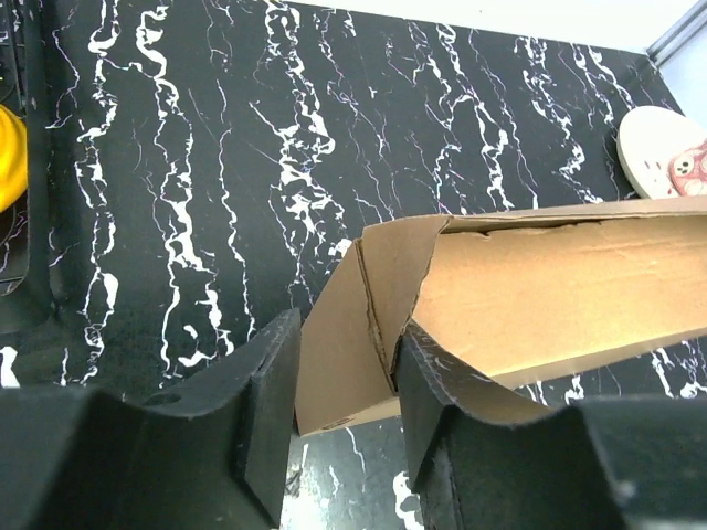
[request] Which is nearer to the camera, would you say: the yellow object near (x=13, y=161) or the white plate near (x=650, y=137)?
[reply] the yellow object
